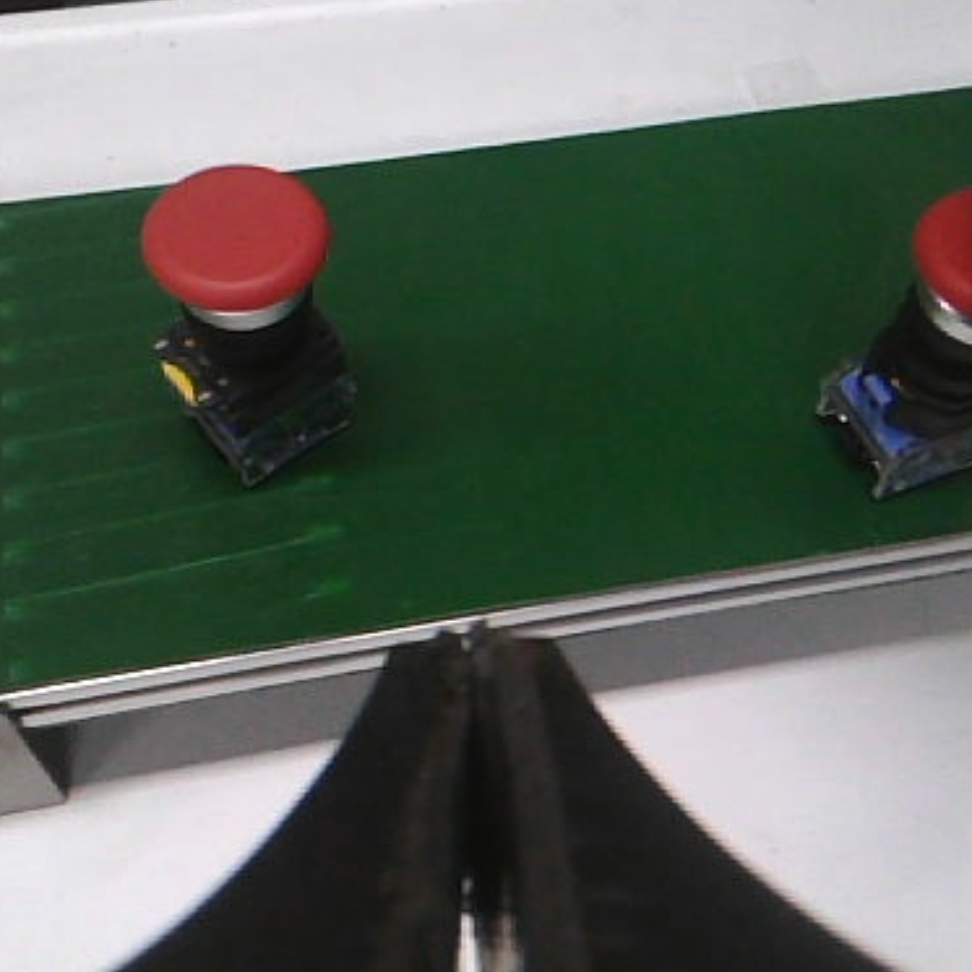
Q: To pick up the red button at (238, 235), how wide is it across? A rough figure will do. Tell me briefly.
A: Looks like 4 centimeters.
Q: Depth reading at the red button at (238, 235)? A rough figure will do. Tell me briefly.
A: Roughly 26 centimeters from the viewpoint.
